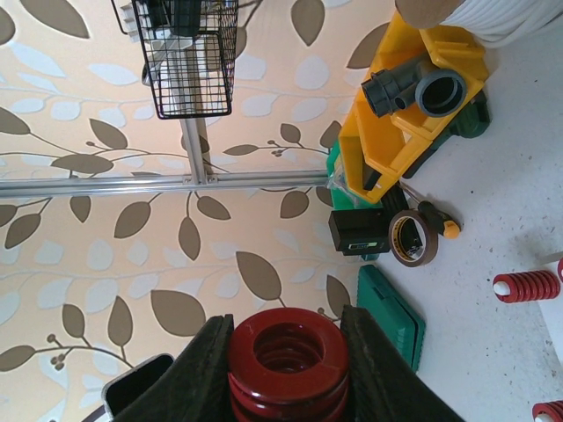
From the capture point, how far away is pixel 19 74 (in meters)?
0.546

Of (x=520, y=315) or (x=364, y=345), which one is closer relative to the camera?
(x=364, y=345)

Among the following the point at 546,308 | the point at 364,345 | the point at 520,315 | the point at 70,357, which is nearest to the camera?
the point at 364,345

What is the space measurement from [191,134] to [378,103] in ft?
1.284

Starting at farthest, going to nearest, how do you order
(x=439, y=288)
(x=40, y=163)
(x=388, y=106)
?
(x=40, y=163)
(x=439, y=288)
(x=388, y=106)

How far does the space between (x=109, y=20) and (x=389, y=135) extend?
484 mm

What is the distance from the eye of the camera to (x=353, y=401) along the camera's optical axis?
80 mm

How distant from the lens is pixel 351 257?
2.896 feet

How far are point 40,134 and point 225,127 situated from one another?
0.377 metres

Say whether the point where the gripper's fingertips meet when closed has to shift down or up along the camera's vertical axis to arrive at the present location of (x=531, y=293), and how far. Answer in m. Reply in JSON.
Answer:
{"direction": "down", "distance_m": 0.051}

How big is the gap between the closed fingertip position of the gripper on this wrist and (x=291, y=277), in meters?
0.766

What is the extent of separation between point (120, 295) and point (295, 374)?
82.5 centimetres

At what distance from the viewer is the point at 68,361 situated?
73.1 centimetres

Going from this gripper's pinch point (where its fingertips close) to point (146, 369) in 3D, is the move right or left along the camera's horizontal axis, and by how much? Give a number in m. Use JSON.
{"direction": "left", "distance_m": 0.085}

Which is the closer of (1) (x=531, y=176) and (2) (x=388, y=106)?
(1) (x=531, y=176)

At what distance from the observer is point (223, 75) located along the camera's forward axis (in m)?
0.445

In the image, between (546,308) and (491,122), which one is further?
(491,122)

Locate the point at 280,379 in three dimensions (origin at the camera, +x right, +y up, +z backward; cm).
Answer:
(0.0, -3.7, -7.4)

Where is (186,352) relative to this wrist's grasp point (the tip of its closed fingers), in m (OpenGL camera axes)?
(-0.019, 0.005, 0.028)

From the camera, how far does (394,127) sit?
63.0cm

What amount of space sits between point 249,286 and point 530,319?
57.1 centimetres

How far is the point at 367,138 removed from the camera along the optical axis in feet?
2.076

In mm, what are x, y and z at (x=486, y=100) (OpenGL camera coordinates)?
(268, 141, -438)

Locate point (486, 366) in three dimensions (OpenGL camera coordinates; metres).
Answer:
(0.287, -0.216, -0.466)

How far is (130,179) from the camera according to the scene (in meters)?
0.878

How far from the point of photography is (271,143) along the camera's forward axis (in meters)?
0.794

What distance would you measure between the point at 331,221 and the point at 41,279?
2.236 feet
